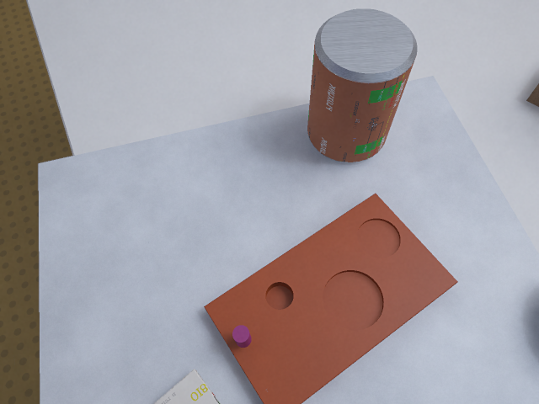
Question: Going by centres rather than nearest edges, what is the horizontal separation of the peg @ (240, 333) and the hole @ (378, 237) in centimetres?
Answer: Approximately 13 cm

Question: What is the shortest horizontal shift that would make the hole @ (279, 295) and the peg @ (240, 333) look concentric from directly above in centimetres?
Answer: Approximately 4 cm

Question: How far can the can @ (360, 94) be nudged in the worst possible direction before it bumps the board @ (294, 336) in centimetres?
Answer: Approximately 4 cm

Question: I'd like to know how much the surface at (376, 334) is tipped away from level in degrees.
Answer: Approximately 0°

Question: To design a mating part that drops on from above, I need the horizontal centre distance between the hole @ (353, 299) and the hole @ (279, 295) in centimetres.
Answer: Approximately 5 cm

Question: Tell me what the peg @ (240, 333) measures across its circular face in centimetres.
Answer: Approximately 1 cm

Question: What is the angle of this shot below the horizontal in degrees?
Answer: Approximately 62°

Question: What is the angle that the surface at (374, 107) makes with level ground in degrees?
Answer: Approximately 90°

